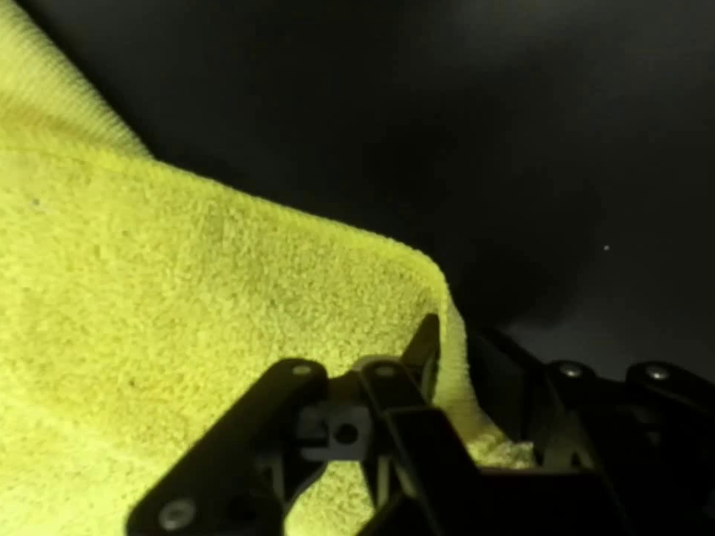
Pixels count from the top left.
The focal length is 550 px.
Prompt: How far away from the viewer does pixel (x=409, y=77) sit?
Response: Maybe 5.9 inches.

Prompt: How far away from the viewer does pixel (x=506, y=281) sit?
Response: Maybe 6.5 inches.

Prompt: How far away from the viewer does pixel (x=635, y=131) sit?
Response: Maybe 6.1 inches.

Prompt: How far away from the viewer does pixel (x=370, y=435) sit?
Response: Maybe 4.5 inches.

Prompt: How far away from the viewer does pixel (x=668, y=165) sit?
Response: Maybe 6.2 inches.

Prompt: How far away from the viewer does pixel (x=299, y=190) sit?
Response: Maybe 6.2 inches.

